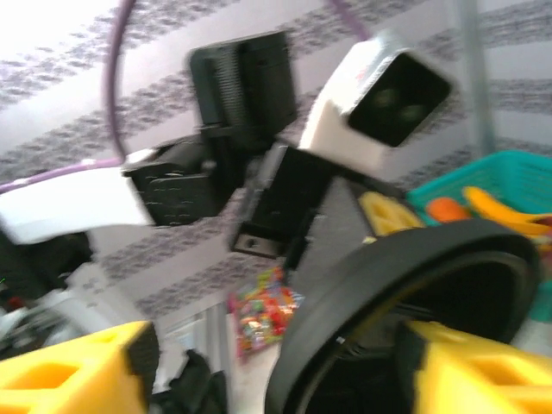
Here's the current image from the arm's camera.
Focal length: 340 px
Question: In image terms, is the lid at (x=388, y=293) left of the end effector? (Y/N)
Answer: N

